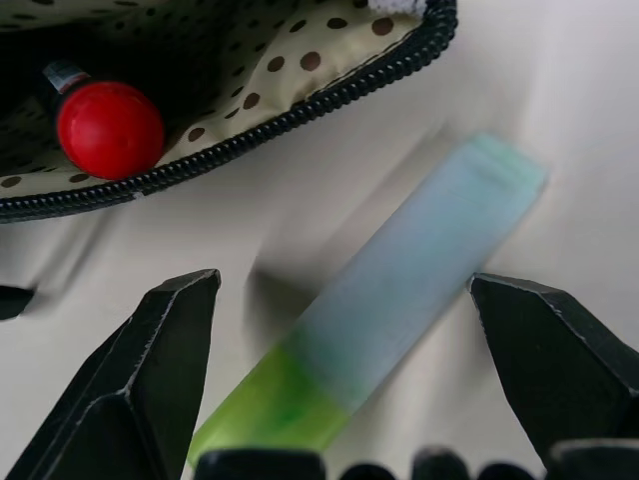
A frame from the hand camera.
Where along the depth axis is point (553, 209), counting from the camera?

Approx. 11.3 centimetres.

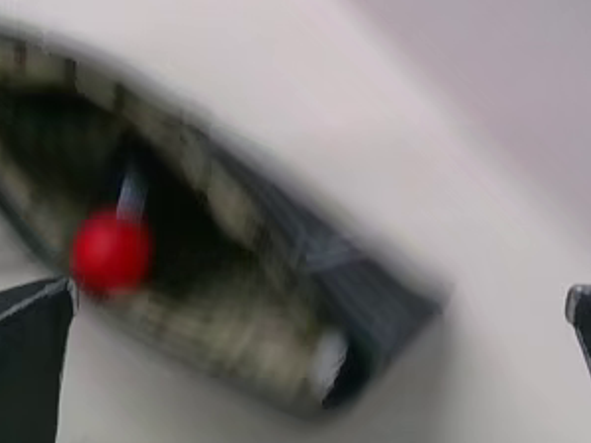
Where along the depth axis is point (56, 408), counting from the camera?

Approx. 9.6 centimetres.

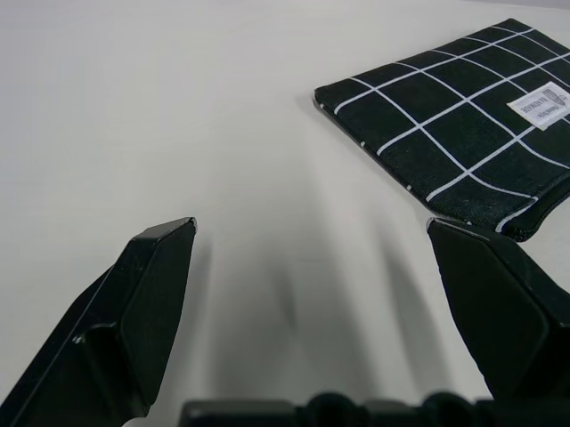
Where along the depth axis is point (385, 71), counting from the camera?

Approx. 21.7 centimetres.

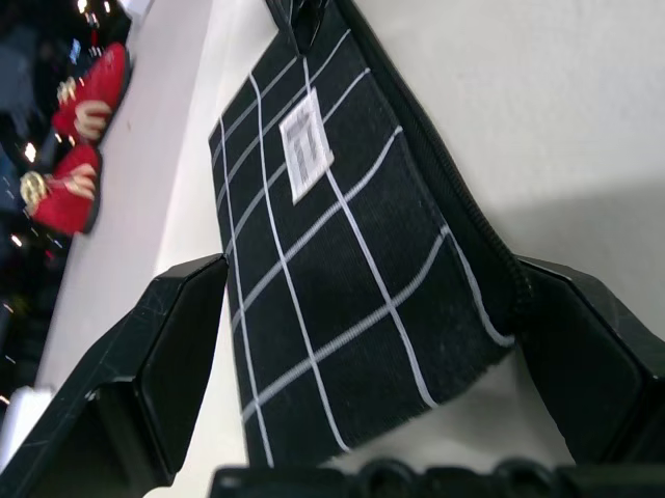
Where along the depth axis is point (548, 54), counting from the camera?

Approx. 11.3 centimetres.

